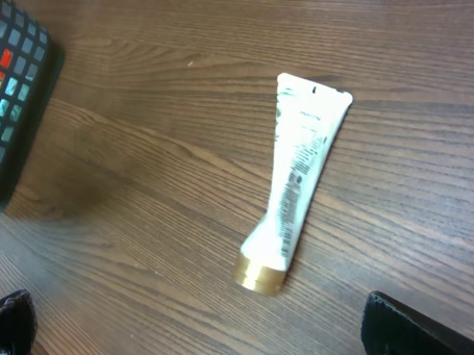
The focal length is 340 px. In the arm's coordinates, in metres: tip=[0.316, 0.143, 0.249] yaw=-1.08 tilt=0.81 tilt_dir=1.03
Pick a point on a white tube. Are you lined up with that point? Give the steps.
White tube: at (312, 105)
Where the gripper would land if it went straight down: (328, 281)
Error right in the picture ≈ 0.005 m (as if seen from straight overhead; perspective puts the point's pixel left of the landing spot)
Error up in the picture ≈ 0.160 m
Picture right, in the arm's axes = (cos(yaw), sin(yaw)) = (cos(-1.08), sin(-1.08)) = (0.471, -0.882)
Picture up, in the arm's axes = (-sin(yaw), cos(yaw)) = (0.882, 0.471)
Move = error right × picture right + error up × picture up = 0.005 × (0.471, -0.882) + 0.160 × (0.882, 0.471) = (0.143, 0.071) m
Target = tip + move = (0.316, 0.143) + (0.143, 0.071) = (0.459, 0.214) m
Distance to move = √(0.143² + 0.071²) = 0.160 m
Lined up (within 0.02 m)? 0.160 ≥ 0.02, so no
